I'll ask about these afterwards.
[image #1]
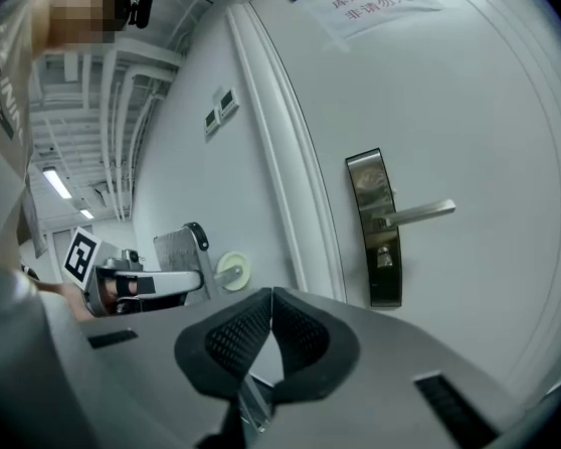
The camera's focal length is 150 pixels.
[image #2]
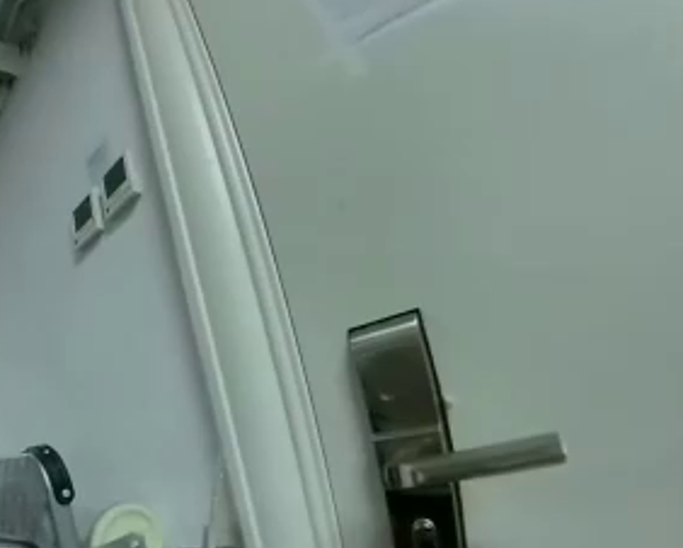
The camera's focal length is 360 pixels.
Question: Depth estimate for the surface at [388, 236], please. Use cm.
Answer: Approximately 36.8 centimetres

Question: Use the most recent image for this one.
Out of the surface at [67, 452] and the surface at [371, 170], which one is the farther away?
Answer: The surface at [67, 452]

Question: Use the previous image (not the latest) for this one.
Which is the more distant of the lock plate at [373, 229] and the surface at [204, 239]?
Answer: The surface at [204, 239]

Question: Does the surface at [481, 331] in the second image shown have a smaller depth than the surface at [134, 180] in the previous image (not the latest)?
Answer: Yep

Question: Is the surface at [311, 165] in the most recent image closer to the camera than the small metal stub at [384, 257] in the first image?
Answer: Nope

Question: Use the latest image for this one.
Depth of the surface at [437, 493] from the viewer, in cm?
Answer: Approximately 30.0 centimetres

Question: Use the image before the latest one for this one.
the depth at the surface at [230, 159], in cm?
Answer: Approximately 47.3 centimetres

